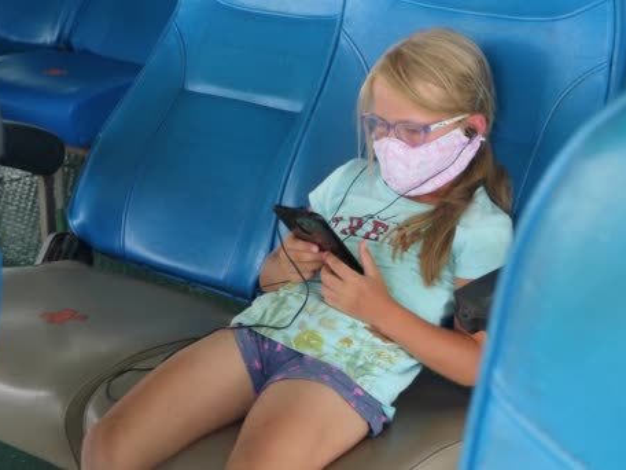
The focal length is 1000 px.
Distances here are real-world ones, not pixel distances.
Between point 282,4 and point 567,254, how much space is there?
4.79ft

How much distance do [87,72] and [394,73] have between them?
69.9 inches

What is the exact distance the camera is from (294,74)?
6.12 feet

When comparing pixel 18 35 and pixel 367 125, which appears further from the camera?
pixel 18 35

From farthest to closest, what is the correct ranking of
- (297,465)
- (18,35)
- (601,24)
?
(18,35), (601,24), (297,465)

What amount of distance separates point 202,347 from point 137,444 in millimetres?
198

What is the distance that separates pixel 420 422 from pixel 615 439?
2.79 ft

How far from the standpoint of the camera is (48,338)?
64.0 inches

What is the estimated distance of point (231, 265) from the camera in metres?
1.79

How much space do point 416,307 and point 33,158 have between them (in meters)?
0.60

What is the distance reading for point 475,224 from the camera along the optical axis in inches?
56.1

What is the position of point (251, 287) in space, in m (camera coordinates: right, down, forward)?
(-0.11, 0.09, 1.78)

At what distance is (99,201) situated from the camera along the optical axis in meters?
1.91

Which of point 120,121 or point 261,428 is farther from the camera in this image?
point 120,121

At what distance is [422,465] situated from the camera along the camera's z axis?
4.21 feet

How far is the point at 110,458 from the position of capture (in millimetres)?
1328

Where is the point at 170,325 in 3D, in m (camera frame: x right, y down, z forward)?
(-0.24, 0.15, 1.72)

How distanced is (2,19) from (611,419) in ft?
11.3

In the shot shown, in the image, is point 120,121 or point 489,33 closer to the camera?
point 489,33

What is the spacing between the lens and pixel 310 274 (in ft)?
4.93

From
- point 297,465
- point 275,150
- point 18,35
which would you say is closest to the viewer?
point 297,465

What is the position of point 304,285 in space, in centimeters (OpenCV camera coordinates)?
(-1, 8, 152)

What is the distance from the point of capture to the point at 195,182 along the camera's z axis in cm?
187
